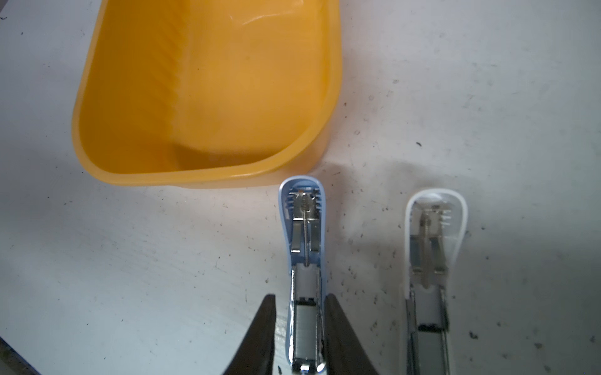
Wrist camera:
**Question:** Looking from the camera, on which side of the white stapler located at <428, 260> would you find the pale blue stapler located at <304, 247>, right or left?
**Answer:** left

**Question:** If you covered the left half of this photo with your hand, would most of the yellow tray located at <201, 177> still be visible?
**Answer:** no

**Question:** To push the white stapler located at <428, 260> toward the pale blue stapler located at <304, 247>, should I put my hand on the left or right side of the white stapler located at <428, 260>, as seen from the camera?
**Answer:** right

